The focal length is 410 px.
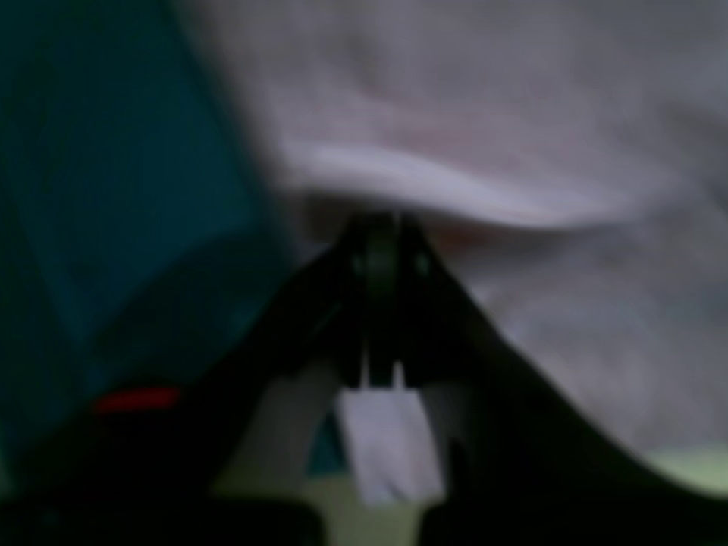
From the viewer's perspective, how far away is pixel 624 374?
0.424ft

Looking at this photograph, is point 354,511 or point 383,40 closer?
point 383,40

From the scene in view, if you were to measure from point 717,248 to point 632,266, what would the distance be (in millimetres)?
25

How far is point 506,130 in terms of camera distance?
0.116 metres

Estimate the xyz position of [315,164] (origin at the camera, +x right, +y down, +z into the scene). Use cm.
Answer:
(-1.4, -3.3, 12.5)

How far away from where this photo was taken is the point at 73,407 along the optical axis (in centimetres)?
15.6

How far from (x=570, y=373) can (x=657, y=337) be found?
0.029 meters

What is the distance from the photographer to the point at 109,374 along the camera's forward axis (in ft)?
0.497

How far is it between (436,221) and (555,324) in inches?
1.96

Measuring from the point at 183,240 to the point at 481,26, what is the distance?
10.9 centimetres

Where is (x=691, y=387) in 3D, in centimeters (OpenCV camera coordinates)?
(10.7, 3.8, 12.9)

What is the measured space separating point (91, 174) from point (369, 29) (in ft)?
0.319

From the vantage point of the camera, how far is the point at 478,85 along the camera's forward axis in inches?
4.50

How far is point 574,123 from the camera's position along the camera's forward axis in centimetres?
11.4

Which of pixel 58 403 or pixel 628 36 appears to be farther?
pixel 58 403

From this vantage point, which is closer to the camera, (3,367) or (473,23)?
(473,23)

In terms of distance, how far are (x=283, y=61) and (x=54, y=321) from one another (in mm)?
119

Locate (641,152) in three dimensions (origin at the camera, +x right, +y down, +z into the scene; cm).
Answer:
(7.9, -3.5, 11.4)

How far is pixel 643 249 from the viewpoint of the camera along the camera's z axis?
0.119m

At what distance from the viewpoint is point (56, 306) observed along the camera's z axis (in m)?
0.147

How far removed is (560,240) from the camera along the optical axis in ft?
0.399
